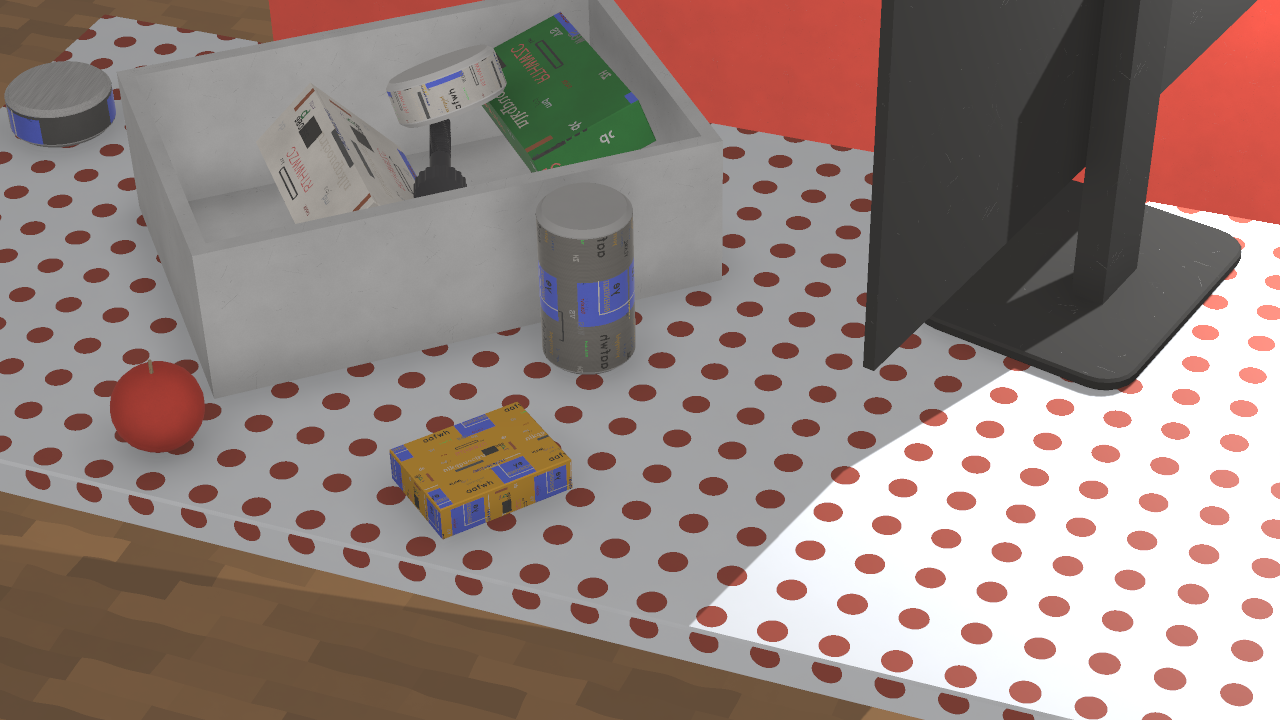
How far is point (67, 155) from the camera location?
1.918 meters

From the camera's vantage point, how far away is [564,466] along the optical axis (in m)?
1.564

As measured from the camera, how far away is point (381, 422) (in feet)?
5.377

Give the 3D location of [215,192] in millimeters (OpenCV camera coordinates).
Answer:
(-329, -130, 1861)

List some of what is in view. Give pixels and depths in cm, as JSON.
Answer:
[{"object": "monitor", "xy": [1005, 151], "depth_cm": 153.9}, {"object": "box", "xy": [563, 100], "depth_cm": 176.2}]

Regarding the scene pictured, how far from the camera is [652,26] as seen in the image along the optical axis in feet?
7.454

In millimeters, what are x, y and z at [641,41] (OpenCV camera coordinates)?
(1, -240, 1809)

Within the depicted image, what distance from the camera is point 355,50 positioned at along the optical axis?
1.834 metres

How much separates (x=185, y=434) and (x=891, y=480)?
46.9cm

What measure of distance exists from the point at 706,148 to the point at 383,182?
0.231 meters

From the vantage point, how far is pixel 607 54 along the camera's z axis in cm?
186.9

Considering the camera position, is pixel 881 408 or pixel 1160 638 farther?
pixel 881 408

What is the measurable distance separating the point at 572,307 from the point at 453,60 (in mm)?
236

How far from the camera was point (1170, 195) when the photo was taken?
7.154ft

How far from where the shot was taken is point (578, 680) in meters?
2.442

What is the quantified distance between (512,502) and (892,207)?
32.4 centimetres

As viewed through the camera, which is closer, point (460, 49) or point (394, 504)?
point (394, 504)

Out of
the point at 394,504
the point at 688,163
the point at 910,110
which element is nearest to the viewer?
the point at 910,110
